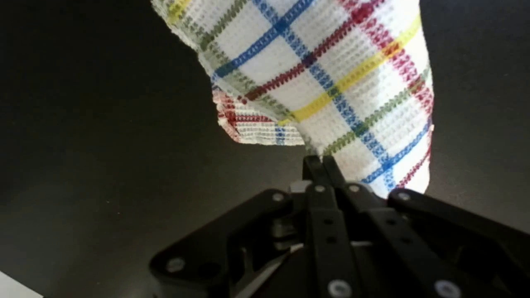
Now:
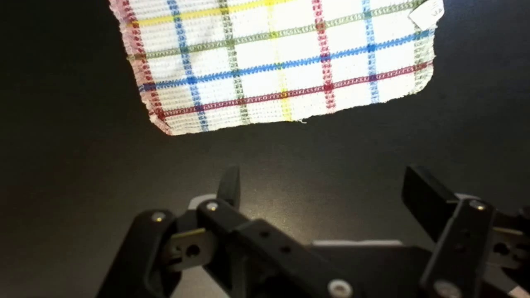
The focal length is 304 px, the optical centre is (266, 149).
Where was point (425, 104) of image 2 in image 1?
out of view
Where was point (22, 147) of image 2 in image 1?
[149, 170]
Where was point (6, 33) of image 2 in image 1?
[108, 51]
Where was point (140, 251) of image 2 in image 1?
on the gripper
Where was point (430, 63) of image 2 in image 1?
out of view
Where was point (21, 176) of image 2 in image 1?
[155, 199]
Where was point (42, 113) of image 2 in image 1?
[161, 133]
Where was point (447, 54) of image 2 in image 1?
out of view
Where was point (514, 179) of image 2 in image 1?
out of view
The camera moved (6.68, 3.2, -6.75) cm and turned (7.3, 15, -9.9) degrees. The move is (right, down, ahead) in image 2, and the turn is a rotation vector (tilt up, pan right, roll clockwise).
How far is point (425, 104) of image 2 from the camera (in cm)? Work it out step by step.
Match in image 1: out of view, so can't triangulate
Estimated depth ≈ 31.3 cm
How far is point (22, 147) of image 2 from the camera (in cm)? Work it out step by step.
Match in image 1: (149, 170)
Lens distortion: small
Without the rotation = (149, 170) rotated by (-7.3, -15, 9.9) degrees = (36, 184)
Parallax in y = 184 - 147 = 37 px
Pixels from centre = 184 - 149 = 35 px
Depth = (focal length · move down - pixels from centre · move ahead) / parallax = (304 · 3.2 - 35 · (-6.75)) / 37 = (972.8 - (-236.25)) / 37 = 1209.05 / 37 = 32.7 cm
